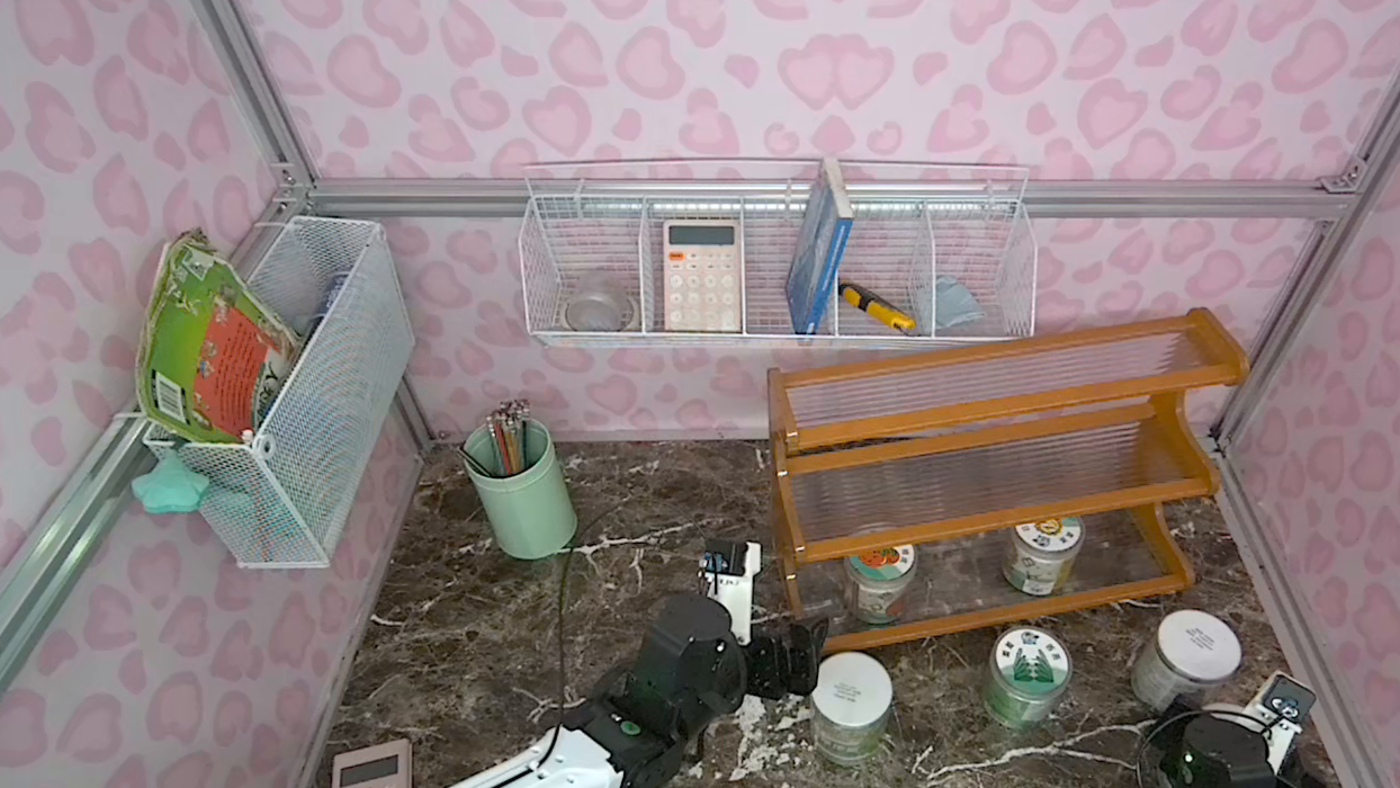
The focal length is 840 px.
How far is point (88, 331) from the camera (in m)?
0.688
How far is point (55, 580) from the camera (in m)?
0.621
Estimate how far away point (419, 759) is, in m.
0.922
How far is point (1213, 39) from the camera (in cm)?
86.5
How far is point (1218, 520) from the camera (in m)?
1.132
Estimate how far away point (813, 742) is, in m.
0.935
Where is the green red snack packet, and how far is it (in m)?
(209, 360), 0.747 m
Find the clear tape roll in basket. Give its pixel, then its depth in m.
(586, 311), 0.983 m
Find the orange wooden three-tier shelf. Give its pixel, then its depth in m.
(970, 485), 1.137 m
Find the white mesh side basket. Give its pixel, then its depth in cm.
(286, 497), 74.3 cm
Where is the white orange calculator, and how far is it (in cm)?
(702, 260), 95.5 cm
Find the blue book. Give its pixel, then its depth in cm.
(820, 243), 89.4 cm
